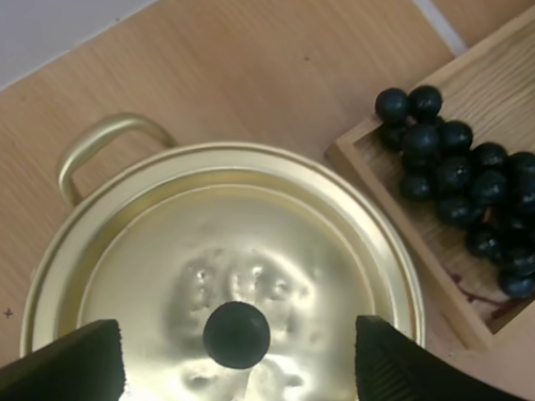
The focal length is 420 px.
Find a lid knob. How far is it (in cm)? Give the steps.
Position in the image: (237, 335)
Endpoints: (204, 328), (268, 341)
Size in pixels = sqrt((268 - 204)^2 + (341 - 328)^2) = 65 px
Real size ≈ 2.5 cm
Depth = focal length * real size / size in pixels = 420 * 2.5 / 65 = 16.2 cm
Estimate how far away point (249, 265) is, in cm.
18.4
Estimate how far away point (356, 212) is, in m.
0.196
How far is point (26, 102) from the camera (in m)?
0.254
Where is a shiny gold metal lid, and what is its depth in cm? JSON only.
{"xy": [204, 227], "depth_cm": 18.5}
